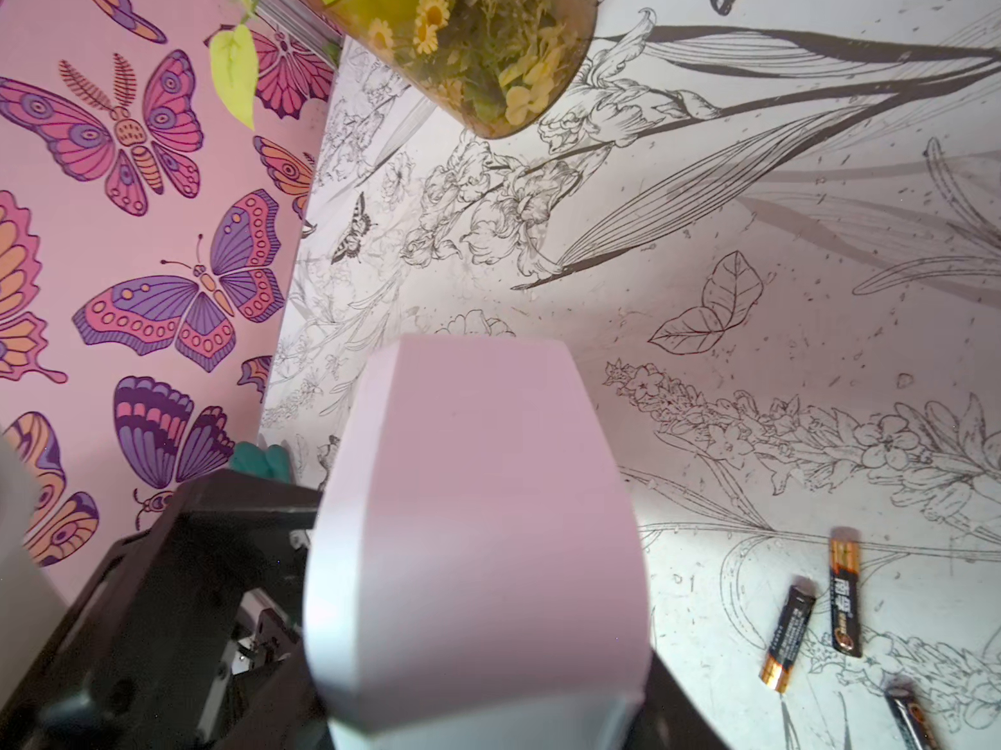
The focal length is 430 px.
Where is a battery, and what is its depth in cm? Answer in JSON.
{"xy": [791, 625], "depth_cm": 19.5}
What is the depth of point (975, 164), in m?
0.189
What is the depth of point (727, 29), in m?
0.271
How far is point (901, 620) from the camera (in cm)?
18.0
